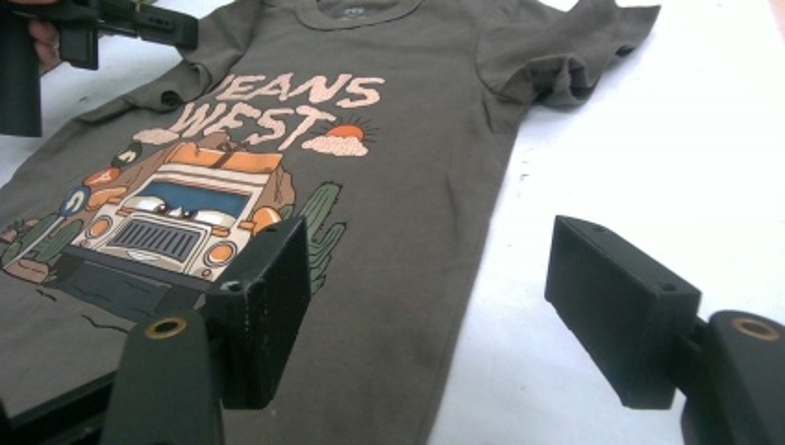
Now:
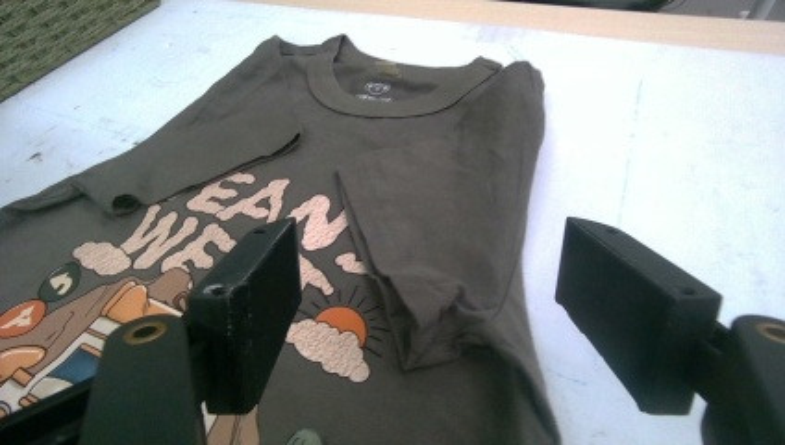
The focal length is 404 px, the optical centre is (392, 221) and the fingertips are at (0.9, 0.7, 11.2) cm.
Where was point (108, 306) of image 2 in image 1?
[168, 158]
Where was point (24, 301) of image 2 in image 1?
[102, 169]
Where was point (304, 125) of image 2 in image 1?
[298, 42]
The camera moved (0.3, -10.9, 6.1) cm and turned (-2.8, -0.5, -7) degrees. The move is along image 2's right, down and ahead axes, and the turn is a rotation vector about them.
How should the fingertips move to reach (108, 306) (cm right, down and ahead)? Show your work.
Match in image 1: (168, 158)
Lens distortion: small
Corrected for the turn = (168, 158) rotated by (2.8, 0.5, 7) degrees = (181, 111)
Parallax in y = 111 - 306 = -195 px
Pixels from centre = 111 - 221 = -110 px
Depth = (focal length * move down - pixels from centre * move ahead) / parallax = (404 * (-10.9) - (-110) * 6.1) / (-195) = (-4403.6 - (-671)) / (-195) = -3732.6 / (-195) = 19.1 cm
Right of the camera ≈ -13.6 cm
Down from the camera ≈ 4.1 cm
From the fingertips = (right, down, depth) - fingertips = (-13.6, 4.1, 19.1) - (0.9, 0.7, 11.2) = (-14.5, 3.4, 7.9) cm
Would closing now pinch that exact spot? no
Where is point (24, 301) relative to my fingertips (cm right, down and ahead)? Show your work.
Match in image 1: (102, 169)
Lens distortion: small
Corrected for the turn = (102, 169) rotated by (2.8, 0.5, 7) degrees = (114, 114)
Parallax in y = 114 - 301 = -187 px
Pixels from centre = 114 - 221 = -107 px
Depth = (focal length * move down - pixels from centre * move ahead) / parallax = (404 * (-10.9) - (-107) * 6.1) / (-187) = (-4403.6 - (-652.7)) / (-187) = -3750.9 / (-187) = 20.1 cm
Right of the camera ≈ -18.5 cm
Down from the camera ≈ 4.0 cm
From the fingertips = (right, down, depth) - fingertips = (-18.5, 4.0, 20.1) - (0.9, 0.7, 11.2) = (-19.4, 3.3, 8.9) cm
Would closing now pinch that exact spot? no
